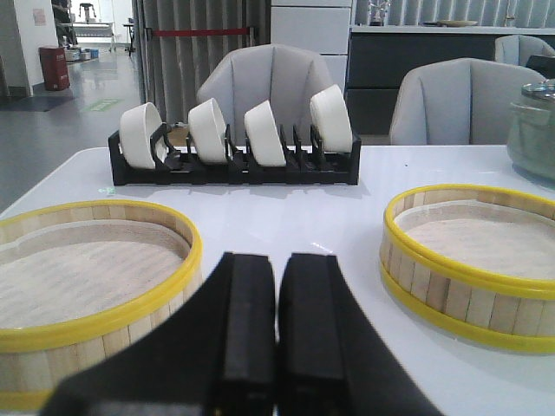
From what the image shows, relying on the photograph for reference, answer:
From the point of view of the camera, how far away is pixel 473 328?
366 mm

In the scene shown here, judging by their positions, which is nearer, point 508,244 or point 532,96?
point 508,244

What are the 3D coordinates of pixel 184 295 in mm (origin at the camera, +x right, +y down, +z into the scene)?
(-80, 91, 362)

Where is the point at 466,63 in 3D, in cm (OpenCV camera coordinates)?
(49.3, -32.7, 112.0)

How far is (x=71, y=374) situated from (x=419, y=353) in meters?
0.268

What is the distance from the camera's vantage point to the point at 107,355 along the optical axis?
30.1 centimetres

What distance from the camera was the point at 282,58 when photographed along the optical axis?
60.25 inches

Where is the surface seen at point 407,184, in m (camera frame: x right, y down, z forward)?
(0.219, -0.008, 0.724)

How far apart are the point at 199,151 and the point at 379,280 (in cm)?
37.8

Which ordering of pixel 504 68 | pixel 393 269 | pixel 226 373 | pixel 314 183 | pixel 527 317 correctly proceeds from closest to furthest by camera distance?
pixel 226 373 < pixel 527 317 < pixel 393 269 < pixel 314 183 < pixel 504 68

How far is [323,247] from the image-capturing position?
1.720ft

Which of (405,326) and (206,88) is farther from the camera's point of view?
(206,88)

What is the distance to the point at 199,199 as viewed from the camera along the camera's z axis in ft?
2.140

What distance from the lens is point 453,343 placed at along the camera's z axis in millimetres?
373

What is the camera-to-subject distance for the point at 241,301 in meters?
0.091

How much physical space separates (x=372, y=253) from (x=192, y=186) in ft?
1.080

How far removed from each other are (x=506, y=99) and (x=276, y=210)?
78.9 cm

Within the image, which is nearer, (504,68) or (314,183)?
(314,183)

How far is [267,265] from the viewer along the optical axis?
107mm

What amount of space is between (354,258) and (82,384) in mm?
455

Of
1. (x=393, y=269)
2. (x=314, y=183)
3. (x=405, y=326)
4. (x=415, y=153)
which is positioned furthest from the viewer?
(x=415, y=153)

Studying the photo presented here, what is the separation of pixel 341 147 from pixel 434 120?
1.582 feet

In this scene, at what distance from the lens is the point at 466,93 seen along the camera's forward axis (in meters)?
1.109
